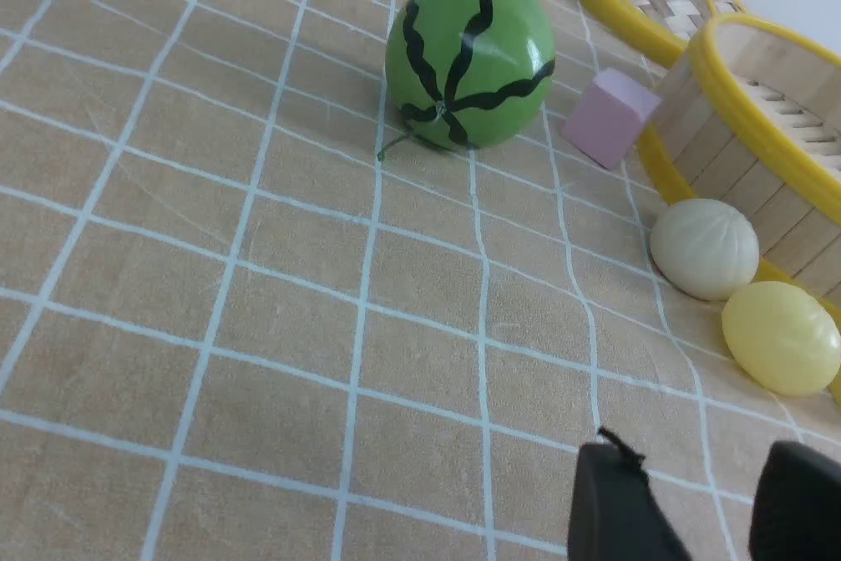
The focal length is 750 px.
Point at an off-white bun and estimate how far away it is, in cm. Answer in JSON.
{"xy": [702, 248], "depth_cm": 34.6}
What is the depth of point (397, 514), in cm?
22.0
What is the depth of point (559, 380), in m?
0.285
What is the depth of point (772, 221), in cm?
37.9
